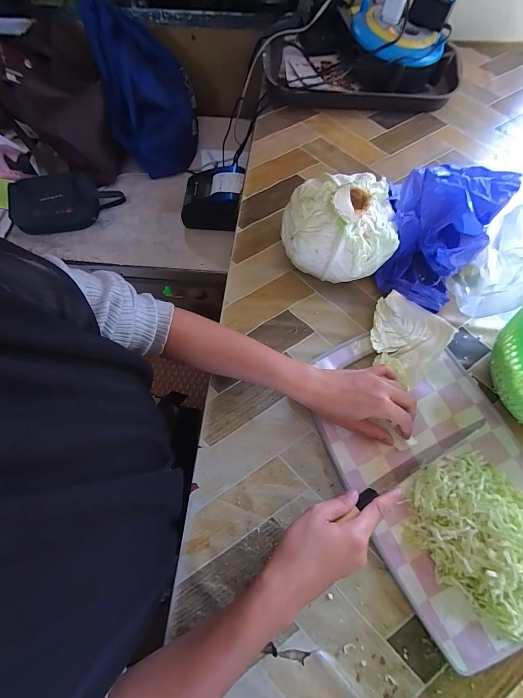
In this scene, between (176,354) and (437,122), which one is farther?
(437,122)

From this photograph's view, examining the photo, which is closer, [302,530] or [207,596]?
[302,530]

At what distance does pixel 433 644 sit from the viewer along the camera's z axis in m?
0.318

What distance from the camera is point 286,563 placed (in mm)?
268

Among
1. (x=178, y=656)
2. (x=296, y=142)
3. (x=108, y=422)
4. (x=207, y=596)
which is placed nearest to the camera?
(x=108, y=422)

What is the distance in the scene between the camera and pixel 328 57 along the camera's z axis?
63.7 cm

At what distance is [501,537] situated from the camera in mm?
304

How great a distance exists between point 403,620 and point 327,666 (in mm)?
92

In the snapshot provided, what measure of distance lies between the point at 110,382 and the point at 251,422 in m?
0.203

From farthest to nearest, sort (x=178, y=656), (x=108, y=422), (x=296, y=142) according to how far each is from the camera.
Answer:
(x=296, y=142)
(x=178, y=656)
(x=108, y=422)

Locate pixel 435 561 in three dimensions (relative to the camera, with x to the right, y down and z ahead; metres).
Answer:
(0.187, 0.228, 0.326)

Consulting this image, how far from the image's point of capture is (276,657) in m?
0.312

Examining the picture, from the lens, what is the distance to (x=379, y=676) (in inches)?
12.20

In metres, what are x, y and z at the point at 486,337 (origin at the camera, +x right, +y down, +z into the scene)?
(0.328, -0.017, 0.443)

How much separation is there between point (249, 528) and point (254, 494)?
35 millimetres

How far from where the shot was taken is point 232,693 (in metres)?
0.302

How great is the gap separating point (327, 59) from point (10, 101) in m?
0.663

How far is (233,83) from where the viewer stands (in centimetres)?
79.1

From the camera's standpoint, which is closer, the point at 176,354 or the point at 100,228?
the point at 176,354

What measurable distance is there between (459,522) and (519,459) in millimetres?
124

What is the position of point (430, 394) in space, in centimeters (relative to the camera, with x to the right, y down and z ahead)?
(22.2, 5.9, 39.9)

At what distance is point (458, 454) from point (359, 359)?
16.5 cm

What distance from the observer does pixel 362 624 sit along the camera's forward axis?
1.062 feet
